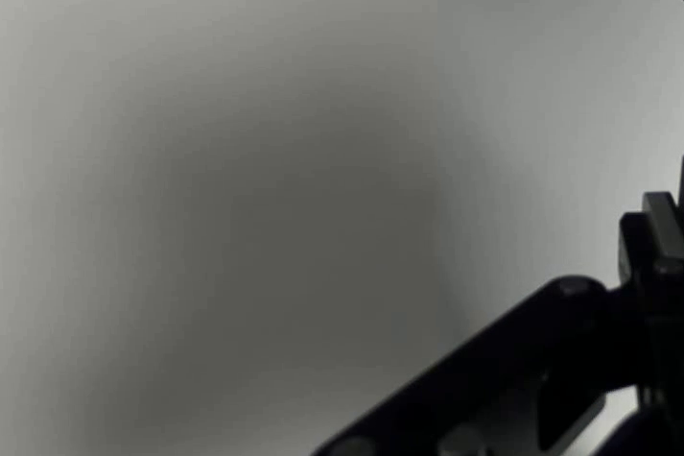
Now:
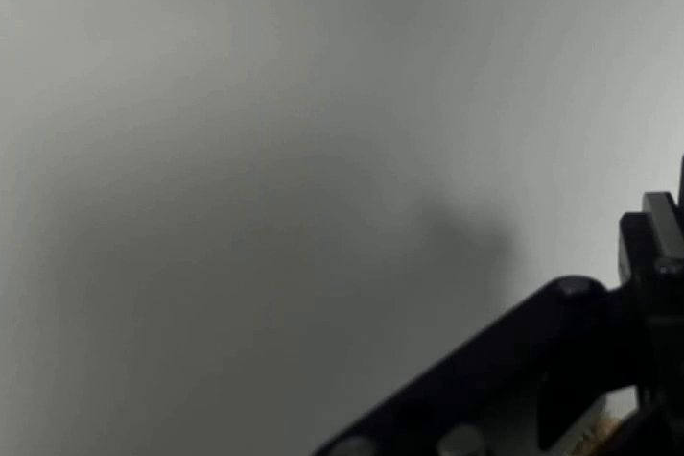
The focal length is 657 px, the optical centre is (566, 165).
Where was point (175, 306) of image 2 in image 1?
[229, 408]
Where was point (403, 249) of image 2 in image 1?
[415, 374]
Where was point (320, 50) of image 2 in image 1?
[360, 194]
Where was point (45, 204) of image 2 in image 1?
[133, 314]
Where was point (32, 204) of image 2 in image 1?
[122, 312]
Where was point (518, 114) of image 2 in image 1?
[521, 262]
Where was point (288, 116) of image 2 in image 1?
[329, 251]
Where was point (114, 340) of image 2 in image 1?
[181, 432]
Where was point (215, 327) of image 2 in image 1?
[260, 428]
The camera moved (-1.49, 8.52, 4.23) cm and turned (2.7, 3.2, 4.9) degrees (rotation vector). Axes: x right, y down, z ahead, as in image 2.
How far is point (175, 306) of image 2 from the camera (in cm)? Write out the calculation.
In image 1: (229, 408)
Lens distortion: small
Corrected for the turn = (229, 408) rotated by (-2.7, -3.2, -4.9) degrees = (199, 483)
Disparity in y = 483 - 306 = 177 px
Pixels from centre = 483 - 165 = 318 px
Depth = (focal length * move down - pixels from centre * move ahead) / disparity = (657 * 8.52 - 318 * 4.23) / 177 = (5597.64 - 1345.14) / 177 = 4252.5 / 177 = 24.0 cm
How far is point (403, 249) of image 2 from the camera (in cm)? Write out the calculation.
In image 1: (415, 374)
Lens distortion: small
Corrected for the turn = (415, 374) rotated by (-2.7, -3.2, -4.9) degrees = (393, 426)
Disparity in y = 426 - 249 = 177 px
Pixels from centre = 426 - 165 = 261 px
Depth = (focal length * move down - pixels from centre * move ahead) / disparity = (657 * 8.52 - 261 * 4.23) / 177 = (5597.64 - 1104.03) / 177 = 4493.61 / 177 = 25.4 cm
